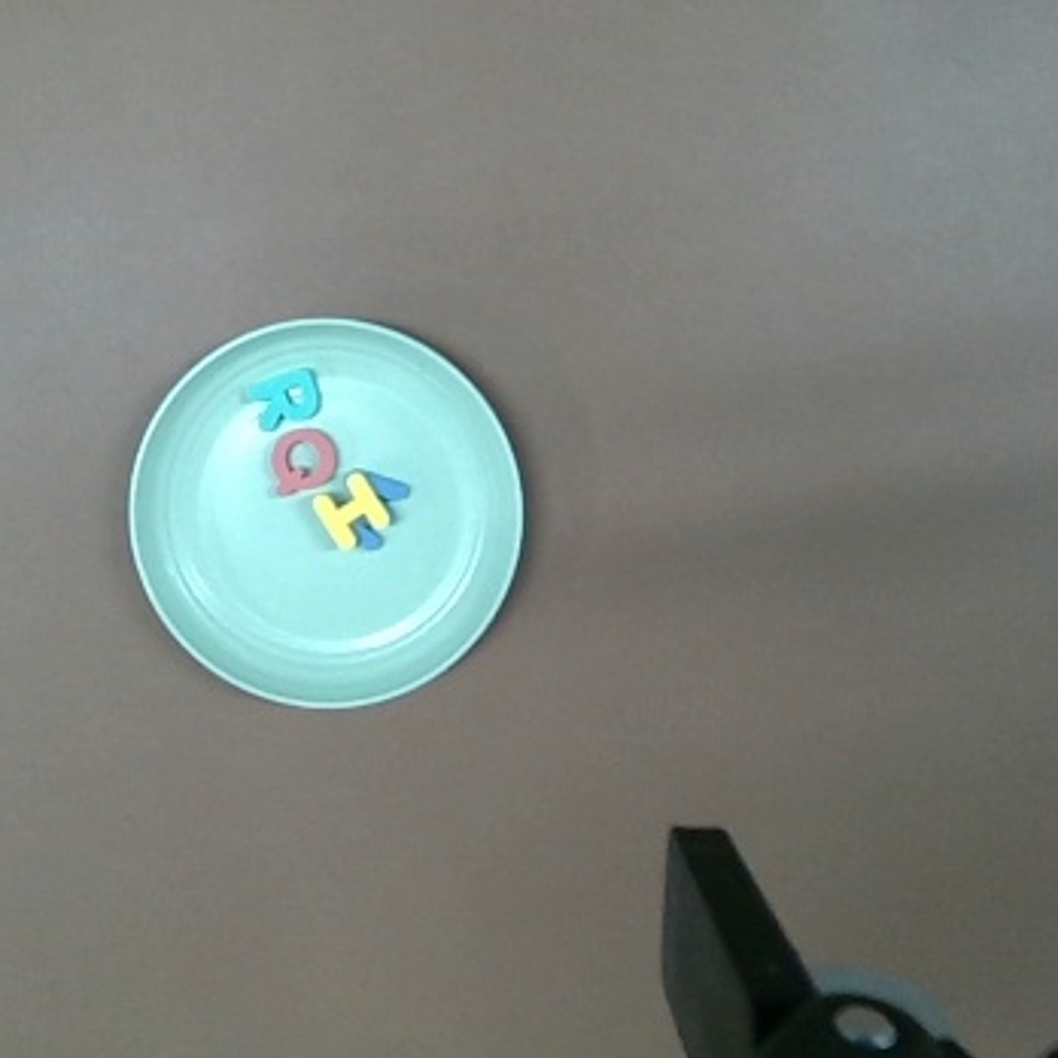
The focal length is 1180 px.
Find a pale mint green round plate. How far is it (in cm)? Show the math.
Position in the image: (296, 618)
Opposite edges: (132, 513), (521, 513)
Size in the image = 521 - 132 = 389 px
True size ~ 19.8 cm
Depth = focal length * true size / size in the image = 1180 * 19.8 / 389 = 60.1 cm
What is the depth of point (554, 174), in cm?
60.2
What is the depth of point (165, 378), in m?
0.616
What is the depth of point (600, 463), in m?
0.616
